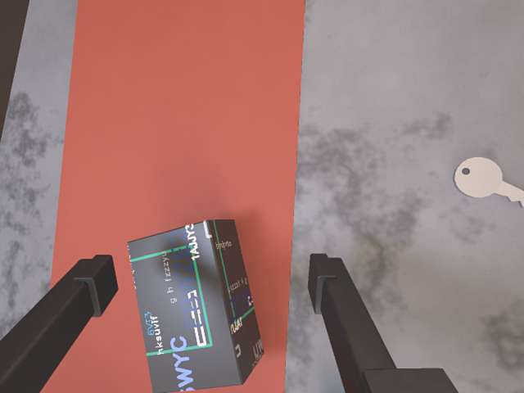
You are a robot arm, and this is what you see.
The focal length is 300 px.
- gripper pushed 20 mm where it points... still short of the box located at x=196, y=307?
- no
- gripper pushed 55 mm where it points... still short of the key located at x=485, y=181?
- no
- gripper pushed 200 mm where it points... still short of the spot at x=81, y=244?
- no
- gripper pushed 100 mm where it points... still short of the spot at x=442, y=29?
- no
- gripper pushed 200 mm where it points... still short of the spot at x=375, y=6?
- no
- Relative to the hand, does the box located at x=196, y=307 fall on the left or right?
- Pretty sure it's left.
